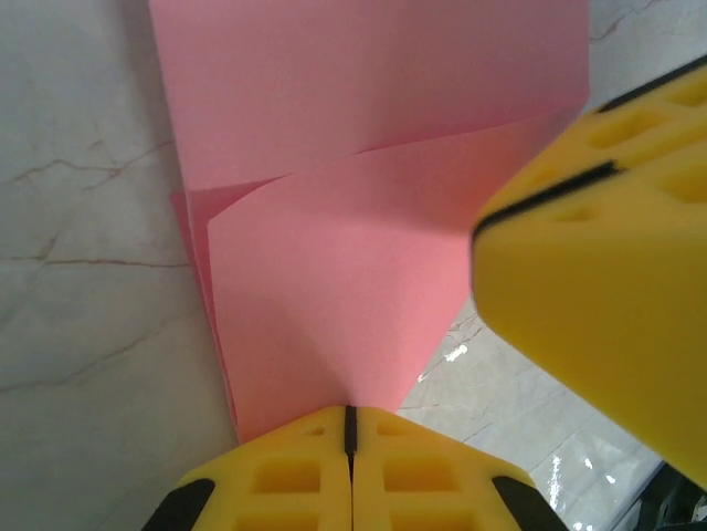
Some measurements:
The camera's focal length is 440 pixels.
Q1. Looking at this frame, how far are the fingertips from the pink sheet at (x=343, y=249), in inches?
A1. About 1.6in.

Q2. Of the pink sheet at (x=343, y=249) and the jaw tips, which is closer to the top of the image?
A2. The pink sheet at (x=343, y=249).

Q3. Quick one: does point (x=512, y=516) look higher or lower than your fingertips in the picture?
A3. Lower.

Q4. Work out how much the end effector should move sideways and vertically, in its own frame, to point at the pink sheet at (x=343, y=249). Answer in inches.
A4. Left by 0.1in; up by 1.6in.

